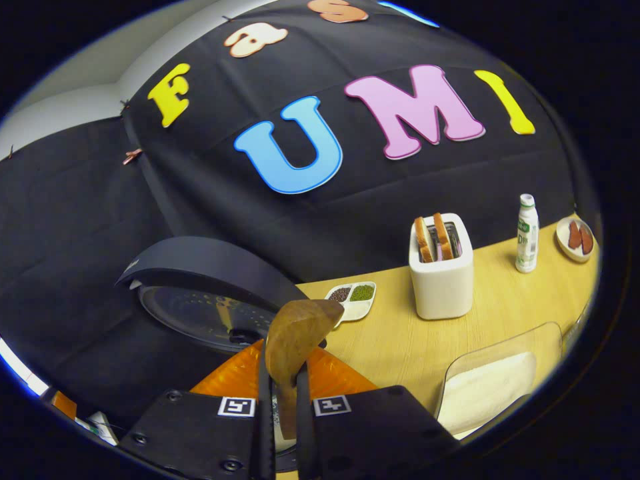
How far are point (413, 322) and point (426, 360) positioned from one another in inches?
4.84

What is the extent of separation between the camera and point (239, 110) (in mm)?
537

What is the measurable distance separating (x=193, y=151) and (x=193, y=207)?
0.792 ft

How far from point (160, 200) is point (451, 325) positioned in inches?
41.04

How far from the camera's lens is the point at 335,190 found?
63.5cm

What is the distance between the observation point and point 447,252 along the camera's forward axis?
0.35 metres

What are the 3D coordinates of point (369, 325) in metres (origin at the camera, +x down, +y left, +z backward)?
(0.228, -0.128, -0.471)

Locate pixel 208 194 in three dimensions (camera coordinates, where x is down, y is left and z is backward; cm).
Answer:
(-18.3, 37.6, -64.6)

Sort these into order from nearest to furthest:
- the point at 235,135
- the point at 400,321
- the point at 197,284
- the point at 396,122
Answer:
the point at 197,284 < the point at 400,321 < the point at 396,122 < the point at 235,135

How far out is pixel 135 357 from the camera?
56.5 centimetres

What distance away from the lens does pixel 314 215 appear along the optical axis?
2.217 feet

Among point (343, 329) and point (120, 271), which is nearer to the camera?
point (343, 329)

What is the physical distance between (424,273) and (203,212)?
0.71 metres

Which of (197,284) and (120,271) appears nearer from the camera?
(197,284)

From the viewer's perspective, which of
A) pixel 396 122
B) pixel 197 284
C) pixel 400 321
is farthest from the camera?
pixel 396 122

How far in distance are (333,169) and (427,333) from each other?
546 mm

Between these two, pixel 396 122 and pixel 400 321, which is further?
pixel 396 122

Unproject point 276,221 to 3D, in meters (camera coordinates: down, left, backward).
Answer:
(-0.072, 0.143, -0.697)

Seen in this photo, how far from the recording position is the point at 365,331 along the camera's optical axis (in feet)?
1.50

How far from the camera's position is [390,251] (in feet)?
2.27

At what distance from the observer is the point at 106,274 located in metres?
0.56

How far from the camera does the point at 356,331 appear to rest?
1.539 ft

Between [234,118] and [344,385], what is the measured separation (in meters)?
0.76
